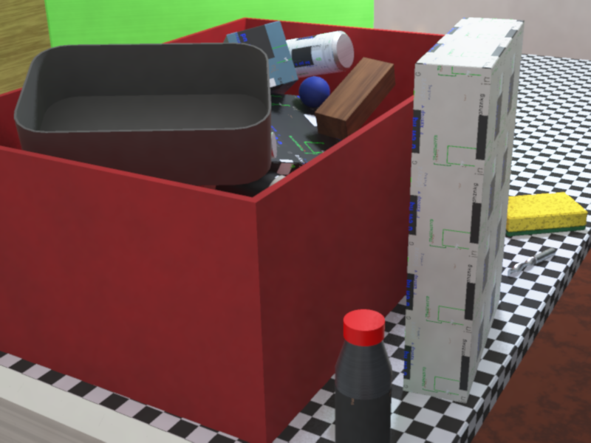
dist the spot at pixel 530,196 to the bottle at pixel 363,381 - 57.5 cm
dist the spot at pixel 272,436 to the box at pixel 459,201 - 24.7 cm
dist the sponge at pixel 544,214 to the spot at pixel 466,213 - 41.4 cm
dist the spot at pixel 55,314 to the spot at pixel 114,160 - 15.2 cm
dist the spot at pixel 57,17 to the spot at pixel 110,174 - 73.4 cm
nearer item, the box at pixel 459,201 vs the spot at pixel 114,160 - The box at pixel 459,201
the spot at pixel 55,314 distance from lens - 76.0 cm
